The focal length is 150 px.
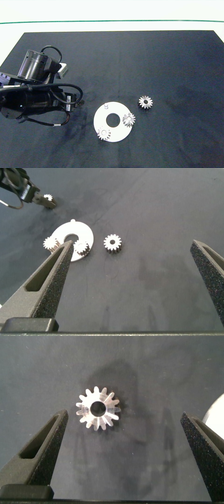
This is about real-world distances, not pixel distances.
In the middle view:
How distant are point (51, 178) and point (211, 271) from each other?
27.39 inches

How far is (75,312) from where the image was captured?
39.7 cm

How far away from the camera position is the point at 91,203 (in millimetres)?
545

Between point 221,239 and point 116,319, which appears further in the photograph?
point 221,239

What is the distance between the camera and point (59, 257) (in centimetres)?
10.3

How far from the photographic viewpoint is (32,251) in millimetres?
491

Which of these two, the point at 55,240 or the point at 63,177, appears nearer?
the point at 55,240

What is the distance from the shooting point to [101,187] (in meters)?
0.573

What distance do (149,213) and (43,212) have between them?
1.230ft

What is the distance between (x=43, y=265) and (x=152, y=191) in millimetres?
531

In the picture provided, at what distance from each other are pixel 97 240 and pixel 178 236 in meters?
0.246

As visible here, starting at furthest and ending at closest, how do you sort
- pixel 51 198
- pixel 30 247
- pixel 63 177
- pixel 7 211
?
pixel 63 177, pixel 7 211, pixel 51 198, pixel 30 247

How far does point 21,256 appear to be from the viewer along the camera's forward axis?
1.605ft

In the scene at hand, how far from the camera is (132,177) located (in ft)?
1.899

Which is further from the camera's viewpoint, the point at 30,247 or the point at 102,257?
the point at 30,247

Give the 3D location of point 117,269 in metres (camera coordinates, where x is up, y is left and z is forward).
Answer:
(-0.049, -0.016, 0.432)

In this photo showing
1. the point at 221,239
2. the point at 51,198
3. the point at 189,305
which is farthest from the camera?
the point at 51,198

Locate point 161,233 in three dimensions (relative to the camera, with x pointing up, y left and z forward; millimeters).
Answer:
(58, -154, 462)

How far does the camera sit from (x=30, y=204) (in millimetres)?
578

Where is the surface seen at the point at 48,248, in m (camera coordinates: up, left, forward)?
(0.010, 0.187, 0.457)

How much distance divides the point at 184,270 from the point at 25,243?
503 millimetres

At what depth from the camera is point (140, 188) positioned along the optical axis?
1.800 feet

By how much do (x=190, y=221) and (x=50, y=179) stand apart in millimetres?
561
